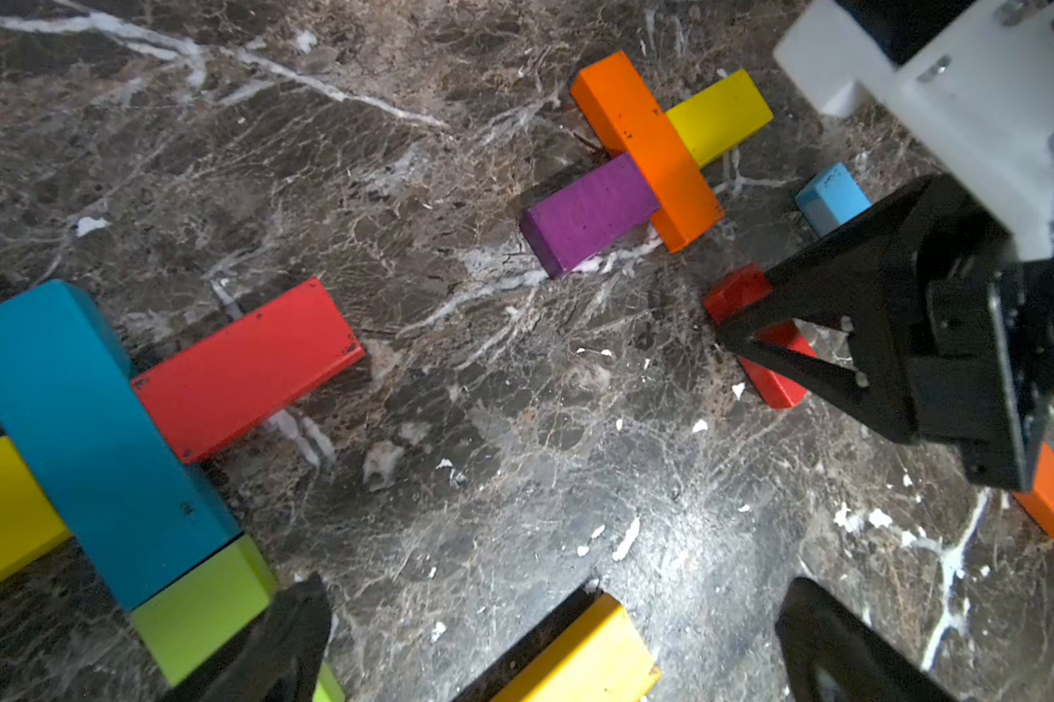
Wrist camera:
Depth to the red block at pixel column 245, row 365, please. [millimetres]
About 148 mm from the camera.
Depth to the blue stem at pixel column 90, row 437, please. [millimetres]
About 133 mm from the camera.
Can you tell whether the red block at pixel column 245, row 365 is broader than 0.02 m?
yes
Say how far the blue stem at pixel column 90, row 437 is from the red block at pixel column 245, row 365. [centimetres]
4.2 cm or so.
